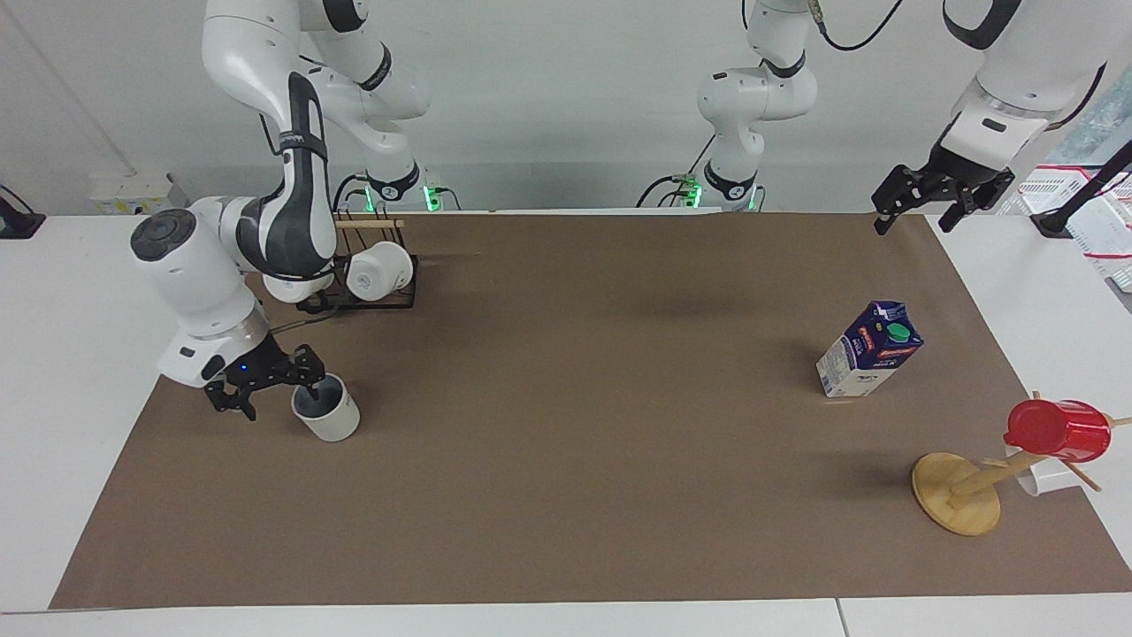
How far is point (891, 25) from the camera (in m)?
1.538
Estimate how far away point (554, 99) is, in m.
1.694
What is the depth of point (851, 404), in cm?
97.4
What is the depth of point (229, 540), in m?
0.821
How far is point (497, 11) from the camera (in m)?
1.474
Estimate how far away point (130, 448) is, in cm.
89.8
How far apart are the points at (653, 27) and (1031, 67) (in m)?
1.184
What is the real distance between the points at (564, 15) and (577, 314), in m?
0.919
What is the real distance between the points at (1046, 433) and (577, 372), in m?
0.658
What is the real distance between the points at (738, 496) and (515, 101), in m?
1.336
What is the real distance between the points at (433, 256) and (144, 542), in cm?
68.5
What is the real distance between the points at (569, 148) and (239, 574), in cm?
150.5
